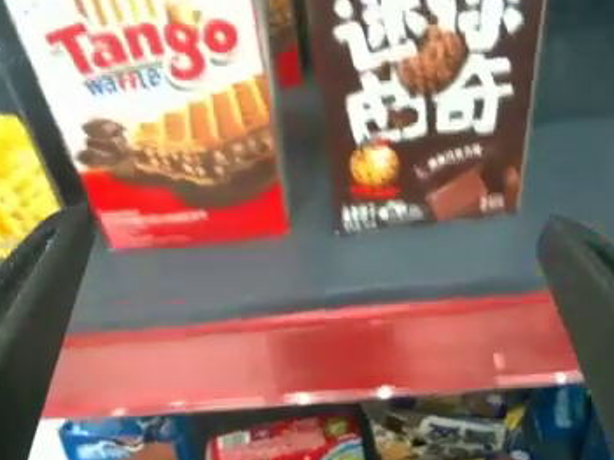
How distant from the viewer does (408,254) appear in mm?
281

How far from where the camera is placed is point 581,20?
0.495m

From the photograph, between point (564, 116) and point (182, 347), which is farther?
point (564, 116)

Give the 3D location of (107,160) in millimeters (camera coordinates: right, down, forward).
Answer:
(-96, -34, 275)

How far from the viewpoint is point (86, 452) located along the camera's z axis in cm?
58.7

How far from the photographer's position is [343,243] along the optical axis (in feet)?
0.958

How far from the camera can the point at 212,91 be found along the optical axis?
10.02 inches

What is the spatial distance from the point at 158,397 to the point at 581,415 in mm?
518

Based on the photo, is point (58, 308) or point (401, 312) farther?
point (401, 312)

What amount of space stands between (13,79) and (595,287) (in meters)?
0.256

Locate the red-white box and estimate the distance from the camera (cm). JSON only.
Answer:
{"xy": [168, 90], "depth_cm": 25.4}

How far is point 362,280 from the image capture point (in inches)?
10.60

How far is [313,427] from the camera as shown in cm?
60.2

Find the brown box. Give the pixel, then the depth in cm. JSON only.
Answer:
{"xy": [429, 83], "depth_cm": 25.2}

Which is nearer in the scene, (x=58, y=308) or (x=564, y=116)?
(x=58, y=308)

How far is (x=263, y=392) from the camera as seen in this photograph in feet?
0.862

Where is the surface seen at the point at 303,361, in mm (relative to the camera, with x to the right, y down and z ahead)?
(-2, 60, 259)

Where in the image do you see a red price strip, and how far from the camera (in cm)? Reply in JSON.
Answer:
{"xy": [287, 352], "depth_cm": 25.9}

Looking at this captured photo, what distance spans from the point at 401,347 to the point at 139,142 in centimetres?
15.3

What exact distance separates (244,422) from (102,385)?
374 mm
